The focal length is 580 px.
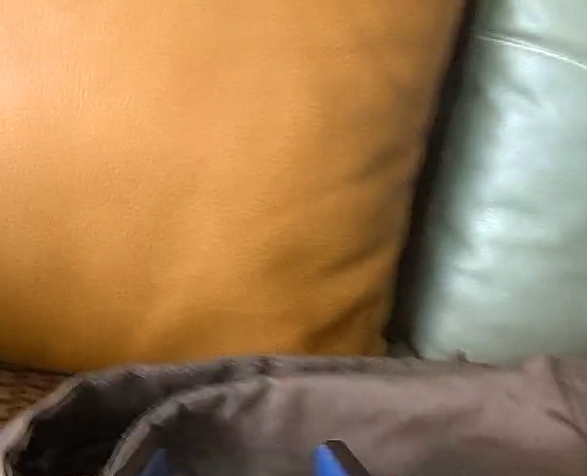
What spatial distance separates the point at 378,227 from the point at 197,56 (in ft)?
0.492

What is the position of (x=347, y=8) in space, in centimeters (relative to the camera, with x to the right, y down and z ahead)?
(2.9, -11.9, 28.5)

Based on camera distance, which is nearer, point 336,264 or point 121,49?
point 121,49

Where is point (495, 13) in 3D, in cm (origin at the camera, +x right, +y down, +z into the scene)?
(14.2, -15.9, 36.9)

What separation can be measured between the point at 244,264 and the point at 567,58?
26.8cm

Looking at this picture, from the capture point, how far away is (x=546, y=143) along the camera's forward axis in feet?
1.253

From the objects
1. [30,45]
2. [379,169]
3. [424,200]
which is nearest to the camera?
[30,45]

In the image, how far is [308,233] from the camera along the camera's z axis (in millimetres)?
321

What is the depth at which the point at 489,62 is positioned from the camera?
38.0 cm

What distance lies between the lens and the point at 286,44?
279mm

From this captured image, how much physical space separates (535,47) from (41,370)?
1.249 feet

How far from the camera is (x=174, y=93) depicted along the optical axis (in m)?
0.271

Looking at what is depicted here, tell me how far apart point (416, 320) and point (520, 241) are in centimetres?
10.0

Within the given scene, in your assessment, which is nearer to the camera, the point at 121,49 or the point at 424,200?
the point at 121,49

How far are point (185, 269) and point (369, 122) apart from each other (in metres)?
0.127

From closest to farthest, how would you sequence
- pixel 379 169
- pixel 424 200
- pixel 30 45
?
pixel 30 45
pixel 379 169
pixel 424 200

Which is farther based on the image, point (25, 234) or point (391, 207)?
point (391, 207)

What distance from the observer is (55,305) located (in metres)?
0.293

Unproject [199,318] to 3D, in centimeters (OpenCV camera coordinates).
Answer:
(-5.2, 4.5, 32.1)

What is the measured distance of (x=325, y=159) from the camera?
12.10 inches

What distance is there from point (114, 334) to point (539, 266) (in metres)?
0.304

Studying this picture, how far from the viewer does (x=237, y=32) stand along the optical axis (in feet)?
0.887

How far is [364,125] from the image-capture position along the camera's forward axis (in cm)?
31.2
